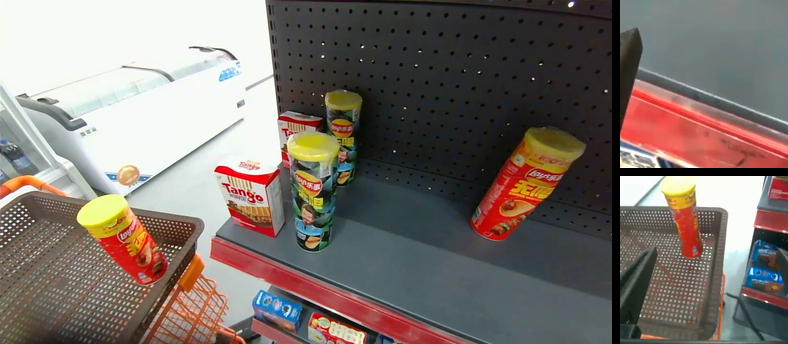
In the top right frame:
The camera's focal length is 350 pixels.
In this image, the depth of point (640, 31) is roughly 21.6 cm.
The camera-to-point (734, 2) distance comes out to 22.3 cm.
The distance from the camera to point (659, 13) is 22.3 cm.
